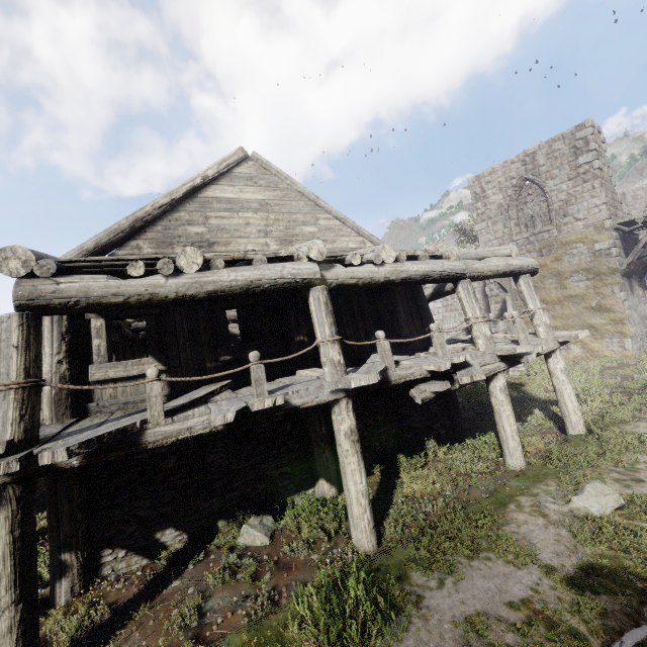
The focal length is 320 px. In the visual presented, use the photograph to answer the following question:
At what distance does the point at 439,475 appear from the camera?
743 cm

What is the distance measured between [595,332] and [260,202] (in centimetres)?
1681

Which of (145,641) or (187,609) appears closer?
(145,641)

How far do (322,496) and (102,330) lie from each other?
561 centimetres

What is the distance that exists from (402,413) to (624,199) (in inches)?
1540

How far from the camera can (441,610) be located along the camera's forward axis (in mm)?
3895

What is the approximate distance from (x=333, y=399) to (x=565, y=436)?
297 inches

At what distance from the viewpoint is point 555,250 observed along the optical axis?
16625 mm

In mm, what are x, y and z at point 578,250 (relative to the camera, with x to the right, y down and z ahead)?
(12533, -3598, 15883)

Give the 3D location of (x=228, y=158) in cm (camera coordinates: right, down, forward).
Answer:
(-245, -428, 838)

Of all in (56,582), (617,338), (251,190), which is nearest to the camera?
(56,582)

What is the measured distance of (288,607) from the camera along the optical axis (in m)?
4.59

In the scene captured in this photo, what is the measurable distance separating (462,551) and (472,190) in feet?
66.0

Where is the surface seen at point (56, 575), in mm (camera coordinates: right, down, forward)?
(-4407, 4157, 5332)

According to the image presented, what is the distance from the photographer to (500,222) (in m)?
18.6

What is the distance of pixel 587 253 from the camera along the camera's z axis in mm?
15617

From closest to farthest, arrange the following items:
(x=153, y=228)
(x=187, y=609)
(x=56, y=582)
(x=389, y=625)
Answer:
1. (x=389, y=625)
2. (x=187, y=609)
3. (x=56, y=582)
4. (x=153, y=228)

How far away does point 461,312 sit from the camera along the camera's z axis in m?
22.5

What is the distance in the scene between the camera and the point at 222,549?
20.2 ft

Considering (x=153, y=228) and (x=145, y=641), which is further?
(x=153, y=228)

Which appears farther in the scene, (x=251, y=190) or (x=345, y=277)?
(x=251, y=190)

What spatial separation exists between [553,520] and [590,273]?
588 inches

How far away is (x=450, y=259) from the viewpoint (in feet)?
26.9
